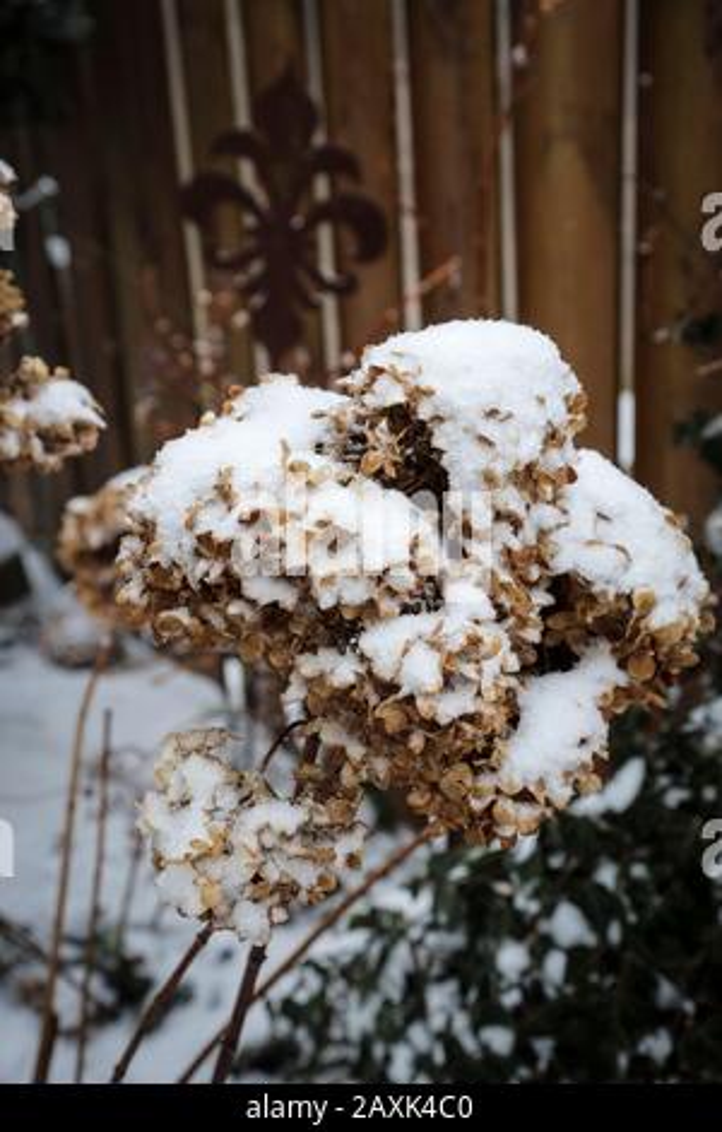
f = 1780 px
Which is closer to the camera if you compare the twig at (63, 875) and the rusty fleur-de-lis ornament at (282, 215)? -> twig
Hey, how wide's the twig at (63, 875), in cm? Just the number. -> 0.5
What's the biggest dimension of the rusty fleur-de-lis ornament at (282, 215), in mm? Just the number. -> 245
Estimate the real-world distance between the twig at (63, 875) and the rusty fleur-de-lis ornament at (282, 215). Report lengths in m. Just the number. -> 0.742
